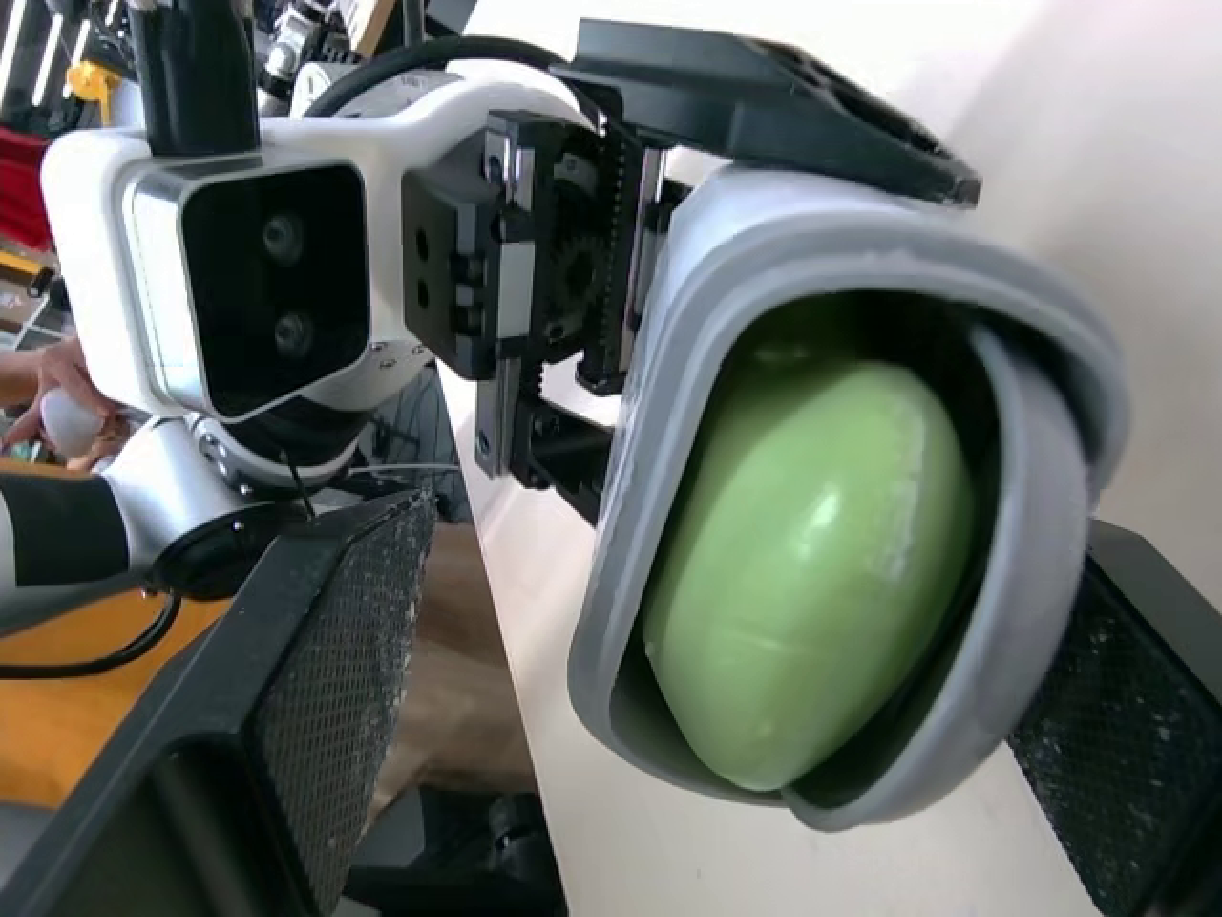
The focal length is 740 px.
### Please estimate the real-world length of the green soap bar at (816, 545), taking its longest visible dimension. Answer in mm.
~41 mm

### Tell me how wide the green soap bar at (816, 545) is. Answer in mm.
~25 mm

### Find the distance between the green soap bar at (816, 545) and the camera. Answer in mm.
~59 mm

